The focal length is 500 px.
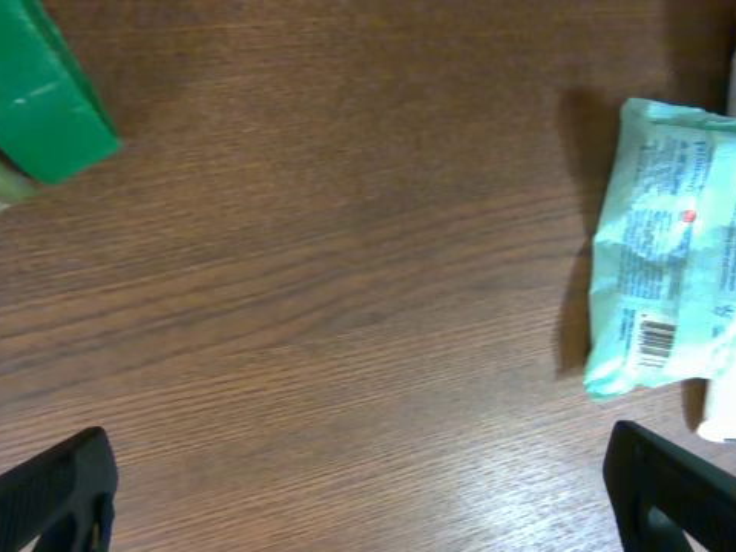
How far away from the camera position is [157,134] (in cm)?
17.1

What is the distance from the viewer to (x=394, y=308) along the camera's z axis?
20.0 cm

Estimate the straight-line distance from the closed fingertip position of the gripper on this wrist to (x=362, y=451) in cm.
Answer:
11.1

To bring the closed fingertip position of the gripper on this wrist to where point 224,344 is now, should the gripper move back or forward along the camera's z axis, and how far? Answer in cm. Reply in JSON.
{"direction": "forward", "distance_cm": 8.7}

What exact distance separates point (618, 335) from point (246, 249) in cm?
15.7

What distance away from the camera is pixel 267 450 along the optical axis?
18.9 cm

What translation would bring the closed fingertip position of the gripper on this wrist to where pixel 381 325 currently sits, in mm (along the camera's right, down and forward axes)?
(7, -14, 103)

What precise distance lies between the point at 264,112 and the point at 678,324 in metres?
0.185

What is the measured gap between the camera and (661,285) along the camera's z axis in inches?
8.15

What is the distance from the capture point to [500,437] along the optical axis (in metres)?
0.218

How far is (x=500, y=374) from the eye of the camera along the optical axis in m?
0.216

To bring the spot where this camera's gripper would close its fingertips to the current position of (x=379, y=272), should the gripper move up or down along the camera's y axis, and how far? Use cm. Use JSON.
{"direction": "up", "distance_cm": 3.5}

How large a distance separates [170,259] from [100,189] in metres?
0.033

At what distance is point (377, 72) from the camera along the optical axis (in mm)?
192

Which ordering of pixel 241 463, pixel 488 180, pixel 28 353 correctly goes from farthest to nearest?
pixel 488 180 → pixel 241 463 → pixel 28 353

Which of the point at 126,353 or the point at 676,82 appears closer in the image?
the point at 126,353

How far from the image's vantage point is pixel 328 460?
7.73 inches

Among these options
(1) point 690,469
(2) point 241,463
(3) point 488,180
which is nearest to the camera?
(1) point 690,469

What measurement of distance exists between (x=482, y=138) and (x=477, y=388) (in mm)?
105

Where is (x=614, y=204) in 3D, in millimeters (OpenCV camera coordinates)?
(105, -30, 212)

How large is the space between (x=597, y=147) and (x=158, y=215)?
7.30 inches

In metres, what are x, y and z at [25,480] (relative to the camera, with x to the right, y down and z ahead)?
(-0.050, 0.030, 0.071)

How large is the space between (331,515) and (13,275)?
145 mm

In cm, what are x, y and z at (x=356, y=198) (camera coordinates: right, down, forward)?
(-0.5, -3.0, 19.3)

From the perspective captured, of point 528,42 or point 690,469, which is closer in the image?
point 690,469

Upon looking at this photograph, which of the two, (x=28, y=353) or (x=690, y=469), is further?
(x=28, y=353)

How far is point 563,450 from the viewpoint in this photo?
0.228 metres
